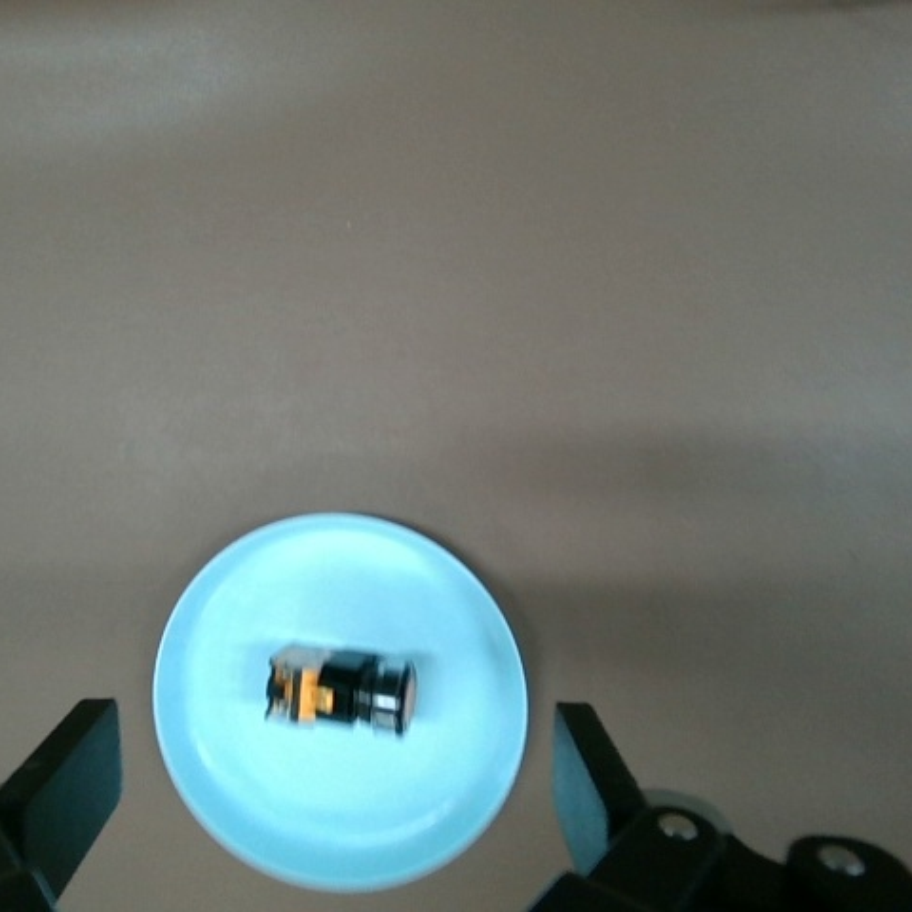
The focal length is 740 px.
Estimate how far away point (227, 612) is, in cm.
37.8
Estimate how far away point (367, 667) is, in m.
0.35
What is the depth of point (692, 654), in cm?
35.8
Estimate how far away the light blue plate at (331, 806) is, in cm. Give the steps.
Physical size ~ 18.6 cm
Edge pixels: (154, 703), (525, 703)
Size in pixels = 525 - 154 = 371 px
Depth = focal length * physical size / size in pixels = 740 * 18.6 / 371 = 37.1 cm
